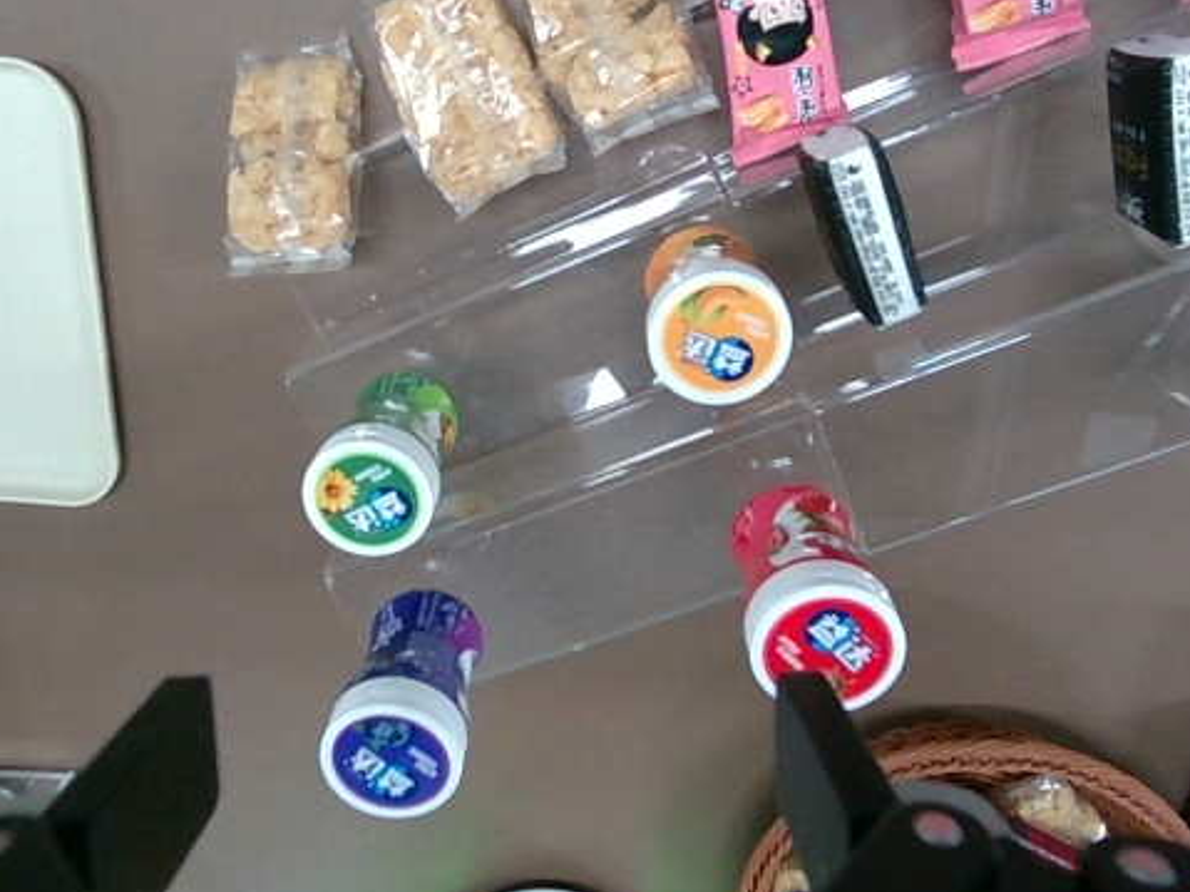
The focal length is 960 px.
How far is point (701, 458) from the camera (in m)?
0.423
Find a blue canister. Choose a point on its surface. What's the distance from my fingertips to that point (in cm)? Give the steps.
Where the fingertips would meet: pixel (505, 683), depth ~ 15.5 cm
Blue canister: pixel (396, 736), depth ~ 35.8 cm
Ahead = object depth - fingertip depth = 35.8 - 15.5 = 20.3 cm
Right of the fingertips ~ -5.4 cm
Down from the fingertips ~ 9.0 cm
Straight-line distance = sqrt(ahead**2 + right**2 + down**2) = sqrt(20.3**2 + (-5.4)**2 + 9.0**2) = 22.9 cm
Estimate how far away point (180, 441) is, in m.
0.584
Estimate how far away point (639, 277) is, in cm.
53.0
